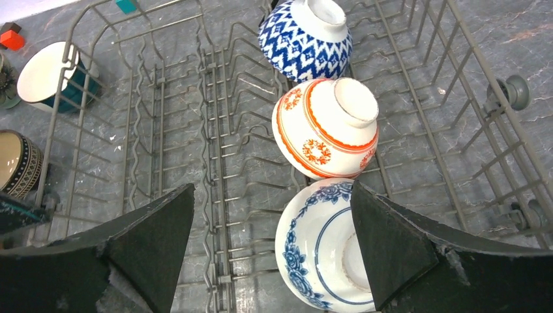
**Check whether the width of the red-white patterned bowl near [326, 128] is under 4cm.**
Nope

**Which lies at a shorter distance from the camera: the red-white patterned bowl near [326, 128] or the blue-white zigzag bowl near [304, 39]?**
Closer: the red-white patterned bowl

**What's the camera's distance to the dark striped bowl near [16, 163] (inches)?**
It's 14.5in away.

